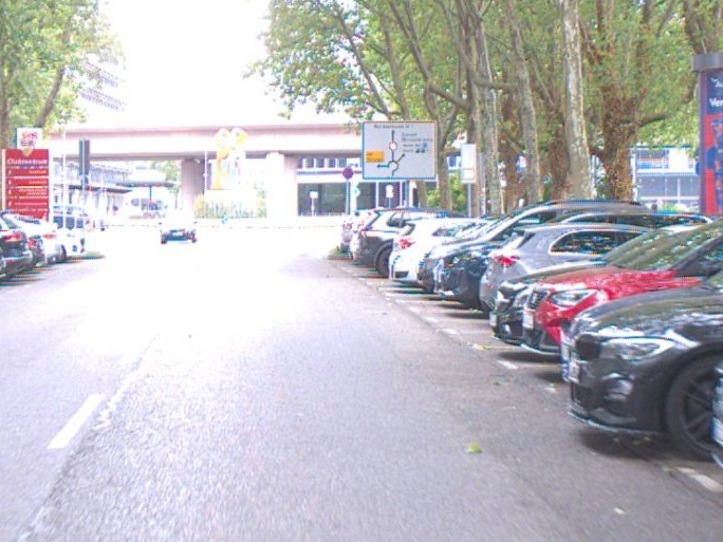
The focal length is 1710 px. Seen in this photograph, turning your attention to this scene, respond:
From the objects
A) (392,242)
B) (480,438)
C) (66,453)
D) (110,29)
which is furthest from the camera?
(110,29)

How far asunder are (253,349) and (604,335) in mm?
8274

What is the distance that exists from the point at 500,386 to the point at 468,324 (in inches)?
339

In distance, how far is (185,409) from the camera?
13.2 meters

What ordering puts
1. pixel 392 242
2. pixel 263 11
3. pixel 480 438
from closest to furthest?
pixel 480 438
pixel 392 242
pixel 263 11

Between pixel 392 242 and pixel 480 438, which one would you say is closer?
pixel 480 438

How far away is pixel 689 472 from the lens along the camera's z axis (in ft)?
33.5

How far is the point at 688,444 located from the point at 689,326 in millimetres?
725

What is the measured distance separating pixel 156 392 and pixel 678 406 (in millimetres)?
5127

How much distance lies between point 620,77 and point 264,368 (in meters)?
49.4

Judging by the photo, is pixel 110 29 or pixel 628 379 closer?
pixel 628 379

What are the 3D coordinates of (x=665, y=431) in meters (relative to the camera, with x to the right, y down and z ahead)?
(1.91, 0.96, 10.91)

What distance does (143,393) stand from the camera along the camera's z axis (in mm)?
14386

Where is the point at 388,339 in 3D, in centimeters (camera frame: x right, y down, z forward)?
(32, 79, 2061)

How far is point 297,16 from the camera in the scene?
6827 cm

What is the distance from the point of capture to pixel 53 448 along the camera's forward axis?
1103 centimetres

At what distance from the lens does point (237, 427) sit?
40.0ft

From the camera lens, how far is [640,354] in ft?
36.4

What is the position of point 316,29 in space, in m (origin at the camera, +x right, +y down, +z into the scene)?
(-1.76, -8.98, 66.10)

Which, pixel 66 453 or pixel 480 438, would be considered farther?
pixel 480 438

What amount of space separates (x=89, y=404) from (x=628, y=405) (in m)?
4.59

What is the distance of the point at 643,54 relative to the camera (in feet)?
211

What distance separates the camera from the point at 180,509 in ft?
29.1
